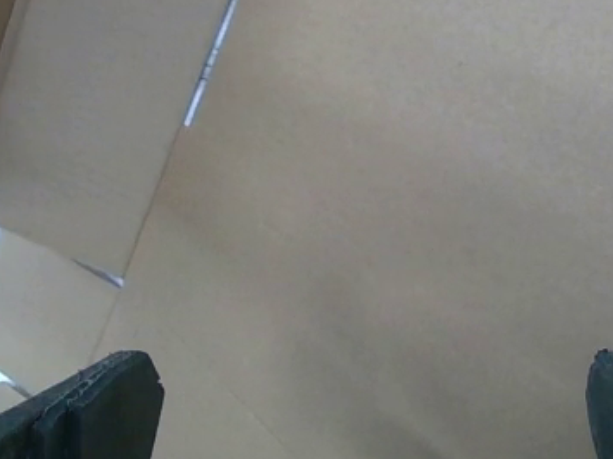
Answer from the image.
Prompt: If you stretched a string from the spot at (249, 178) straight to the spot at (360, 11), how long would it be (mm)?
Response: approximately 61 mm

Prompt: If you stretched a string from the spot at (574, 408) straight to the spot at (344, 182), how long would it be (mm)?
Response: approximately 89 mm

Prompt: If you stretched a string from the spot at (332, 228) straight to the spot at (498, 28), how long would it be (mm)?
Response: approximately 69 mm

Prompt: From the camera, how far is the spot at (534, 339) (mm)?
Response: approximately 160 mm

